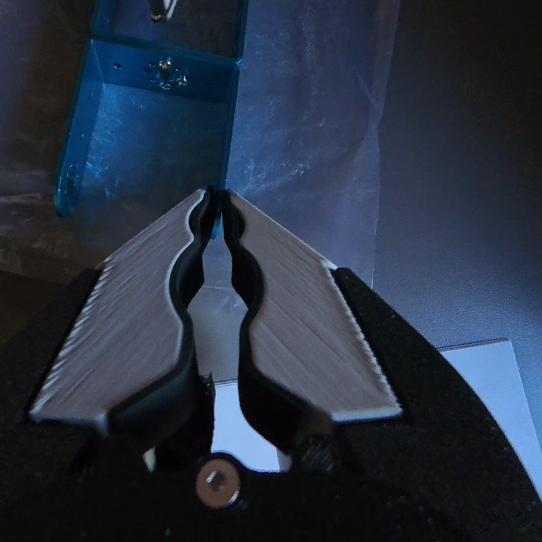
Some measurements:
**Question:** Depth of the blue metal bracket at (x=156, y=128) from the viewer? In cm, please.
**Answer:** 15.1

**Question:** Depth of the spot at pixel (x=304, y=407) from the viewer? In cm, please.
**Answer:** 6.9

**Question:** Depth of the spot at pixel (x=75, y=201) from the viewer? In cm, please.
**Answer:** 13.7

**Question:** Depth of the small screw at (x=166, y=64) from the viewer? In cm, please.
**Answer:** 13.5

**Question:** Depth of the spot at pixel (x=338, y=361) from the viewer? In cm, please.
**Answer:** 7.7

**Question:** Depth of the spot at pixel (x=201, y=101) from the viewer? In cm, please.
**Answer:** 15.7

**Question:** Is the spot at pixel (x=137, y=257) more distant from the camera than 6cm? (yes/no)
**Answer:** Yes.

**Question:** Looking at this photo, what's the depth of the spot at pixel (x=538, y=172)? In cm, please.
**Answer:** 19.8

